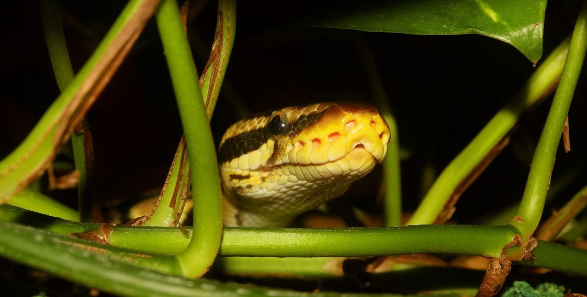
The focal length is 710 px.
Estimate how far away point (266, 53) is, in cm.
23.7
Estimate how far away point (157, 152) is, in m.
0.240
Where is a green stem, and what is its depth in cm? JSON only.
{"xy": [392, 143], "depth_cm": 19.4}
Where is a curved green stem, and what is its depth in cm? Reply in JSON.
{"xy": [490, 139], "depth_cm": 18.3}
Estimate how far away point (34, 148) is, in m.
0.124
